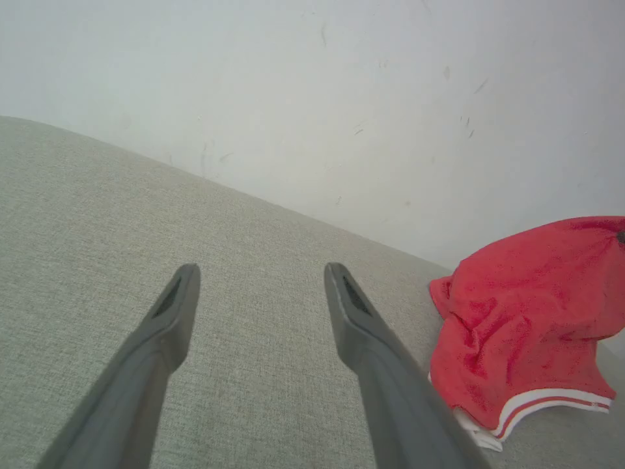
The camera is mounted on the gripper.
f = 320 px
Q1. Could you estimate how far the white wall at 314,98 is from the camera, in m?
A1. 0.522m

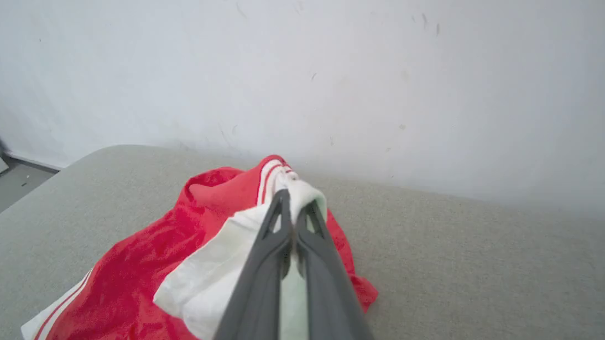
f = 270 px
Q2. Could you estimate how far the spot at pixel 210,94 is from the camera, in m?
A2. 0.571m

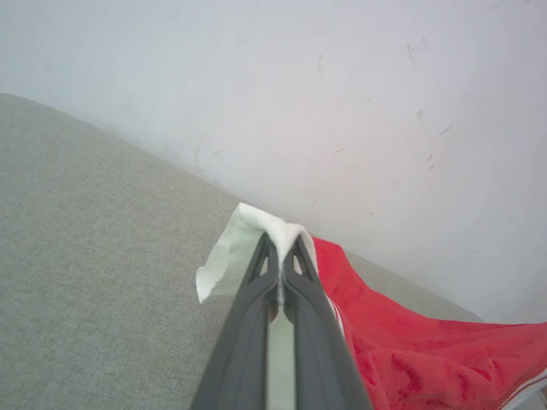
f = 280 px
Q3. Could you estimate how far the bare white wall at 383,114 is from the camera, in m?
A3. 0.493m

